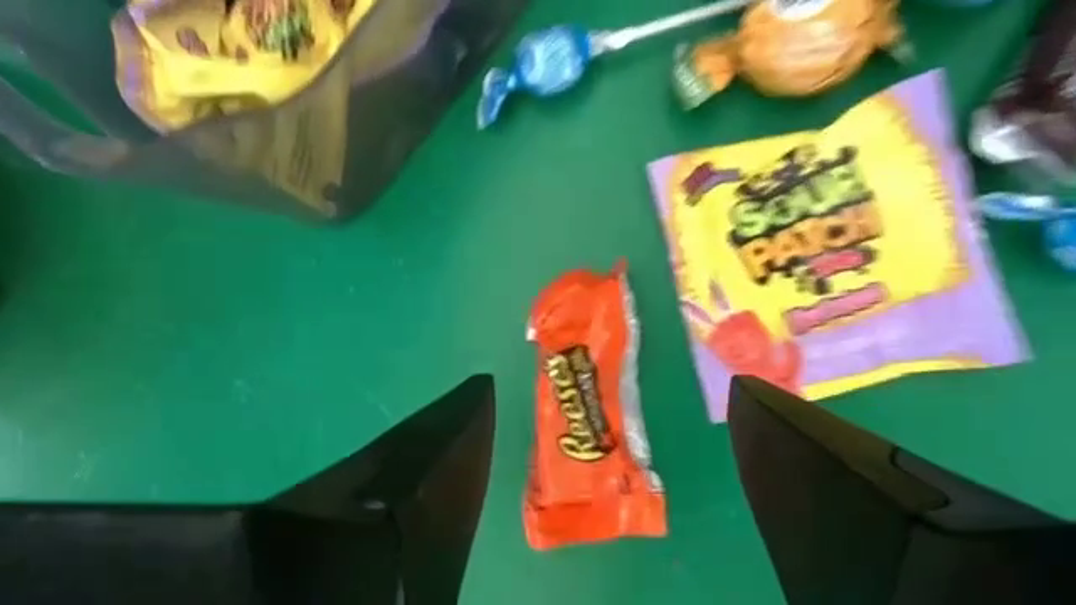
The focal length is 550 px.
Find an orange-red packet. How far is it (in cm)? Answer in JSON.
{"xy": [596, 494], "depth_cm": 14.9}
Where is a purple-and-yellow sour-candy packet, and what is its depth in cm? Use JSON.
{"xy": [843, 296], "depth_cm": 14.8}
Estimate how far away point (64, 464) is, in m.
0.195
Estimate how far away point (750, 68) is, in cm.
15.3
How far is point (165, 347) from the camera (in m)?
0.192
